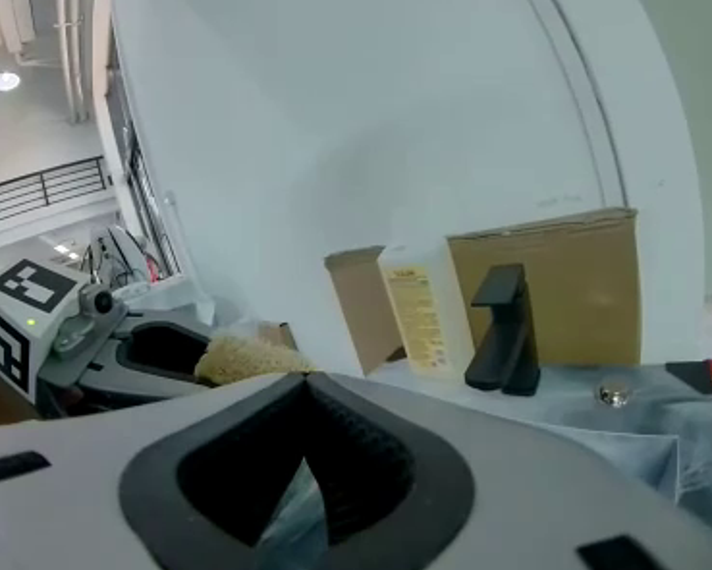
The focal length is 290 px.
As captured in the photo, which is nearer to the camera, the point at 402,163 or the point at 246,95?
the point at 402,163

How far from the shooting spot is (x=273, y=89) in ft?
2.07

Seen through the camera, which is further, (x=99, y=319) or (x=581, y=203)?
(x=581, y=203)

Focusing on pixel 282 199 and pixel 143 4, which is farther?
pixel 143 4

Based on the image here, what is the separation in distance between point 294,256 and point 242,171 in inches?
13.91

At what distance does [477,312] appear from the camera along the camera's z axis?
0.49 m

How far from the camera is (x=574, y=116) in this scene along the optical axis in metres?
0.31

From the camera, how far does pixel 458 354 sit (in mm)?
455

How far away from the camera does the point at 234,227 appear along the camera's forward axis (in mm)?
1080

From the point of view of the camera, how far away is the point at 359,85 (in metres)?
0.48

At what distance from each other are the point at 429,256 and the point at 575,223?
8.06 inches

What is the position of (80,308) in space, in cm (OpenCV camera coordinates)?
(-20.7, 2.7, 16.6)

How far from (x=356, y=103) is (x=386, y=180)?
0.17m

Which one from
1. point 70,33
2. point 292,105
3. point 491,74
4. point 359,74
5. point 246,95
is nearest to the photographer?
point 491,74

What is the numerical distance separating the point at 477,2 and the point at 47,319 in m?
0.60

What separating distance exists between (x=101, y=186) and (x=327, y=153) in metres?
7.09

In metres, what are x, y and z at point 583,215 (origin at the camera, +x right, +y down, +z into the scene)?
(0.304, -0.079, 0.335)

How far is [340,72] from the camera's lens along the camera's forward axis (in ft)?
1.61

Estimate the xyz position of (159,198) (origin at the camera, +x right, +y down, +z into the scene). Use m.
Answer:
(-1.449, -0.608, 1.778)

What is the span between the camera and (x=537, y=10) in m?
0.26

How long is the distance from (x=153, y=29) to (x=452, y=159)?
5.843 ft

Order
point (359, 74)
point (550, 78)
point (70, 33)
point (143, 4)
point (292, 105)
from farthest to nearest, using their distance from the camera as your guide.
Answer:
point (70, 33) → point (143, 4) → point (292, 105) → point (359, 74) → point (550, 78)

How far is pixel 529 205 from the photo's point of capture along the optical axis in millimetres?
401
